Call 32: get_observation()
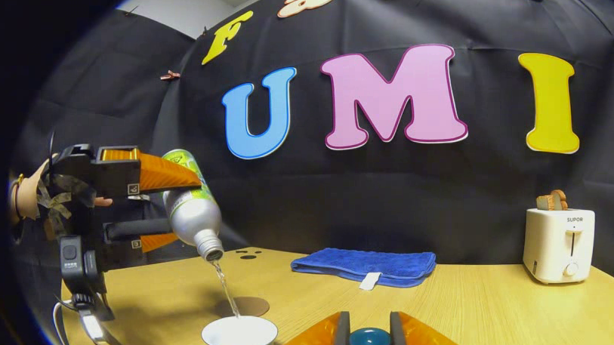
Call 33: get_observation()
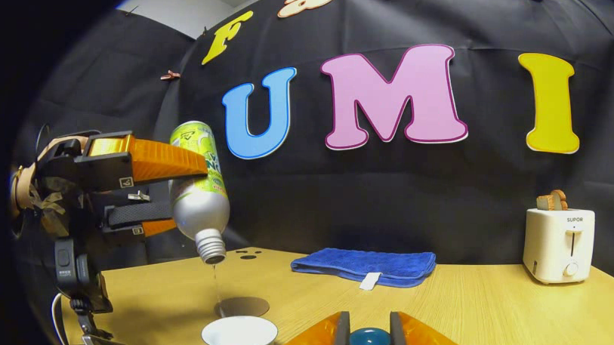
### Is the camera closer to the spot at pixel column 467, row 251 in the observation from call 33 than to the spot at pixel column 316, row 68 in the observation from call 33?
Yep.

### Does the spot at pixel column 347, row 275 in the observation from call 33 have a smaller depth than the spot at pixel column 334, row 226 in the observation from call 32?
Yep.

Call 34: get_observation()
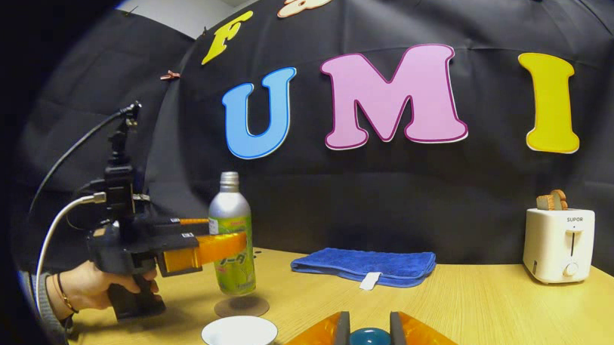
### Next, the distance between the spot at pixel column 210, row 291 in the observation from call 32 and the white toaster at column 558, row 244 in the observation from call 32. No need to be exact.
~72 centimetres.

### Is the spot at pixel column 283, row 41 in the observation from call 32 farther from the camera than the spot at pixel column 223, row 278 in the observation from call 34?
Yep.

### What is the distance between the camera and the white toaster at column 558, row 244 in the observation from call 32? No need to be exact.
~22 centimetres.

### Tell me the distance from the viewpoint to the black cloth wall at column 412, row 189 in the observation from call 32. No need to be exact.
~57 centimetres.

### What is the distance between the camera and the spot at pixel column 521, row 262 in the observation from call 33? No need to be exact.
~38 centimetres.

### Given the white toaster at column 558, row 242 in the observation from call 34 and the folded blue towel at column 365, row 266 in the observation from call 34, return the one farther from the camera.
The folded blue towel.

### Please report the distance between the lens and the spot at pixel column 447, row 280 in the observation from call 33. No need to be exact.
~41 centimetres.

